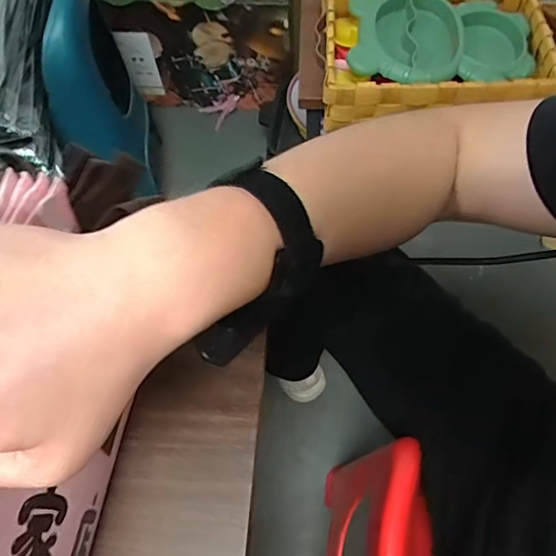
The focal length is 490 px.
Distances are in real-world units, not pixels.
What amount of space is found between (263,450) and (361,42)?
2.411ft

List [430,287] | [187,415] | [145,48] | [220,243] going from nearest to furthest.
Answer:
[220,243]
[187,415]
[430,287]
[145,48]

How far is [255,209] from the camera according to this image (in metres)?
0.231

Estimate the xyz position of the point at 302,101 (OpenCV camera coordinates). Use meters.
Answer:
(0.040, -0.290, 0.795)

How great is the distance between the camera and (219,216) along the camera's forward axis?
0.219 metres

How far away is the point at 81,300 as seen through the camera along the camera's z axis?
18.6 cm

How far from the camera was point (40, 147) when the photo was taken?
0.798 m

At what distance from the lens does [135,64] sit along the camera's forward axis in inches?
51.96

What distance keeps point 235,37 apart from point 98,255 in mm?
1199

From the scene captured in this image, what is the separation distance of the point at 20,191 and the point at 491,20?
76.1cm

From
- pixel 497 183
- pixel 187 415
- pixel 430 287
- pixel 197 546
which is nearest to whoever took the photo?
pixel 497 183

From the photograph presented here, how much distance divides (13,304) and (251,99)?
1.339 metres

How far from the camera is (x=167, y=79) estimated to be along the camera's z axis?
4.495ft

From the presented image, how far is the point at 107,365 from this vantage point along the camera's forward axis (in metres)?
0.188

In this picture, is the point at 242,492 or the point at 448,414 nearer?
the point at 242,492

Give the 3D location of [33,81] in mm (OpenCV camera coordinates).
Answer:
(-407, -327, 810)

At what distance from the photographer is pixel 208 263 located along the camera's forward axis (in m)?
0.207

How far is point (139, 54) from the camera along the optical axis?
50.58 inches

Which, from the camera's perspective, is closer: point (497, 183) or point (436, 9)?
point (497, 183)

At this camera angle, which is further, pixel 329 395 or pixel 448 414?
pixel 329 395

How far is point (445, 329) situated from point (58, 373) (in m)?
0.495

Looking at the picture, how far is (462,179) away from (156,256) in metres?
0.209

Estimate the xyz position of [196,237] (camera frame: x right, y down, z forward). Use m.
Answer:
(-0.035, -0.017, 0.208)
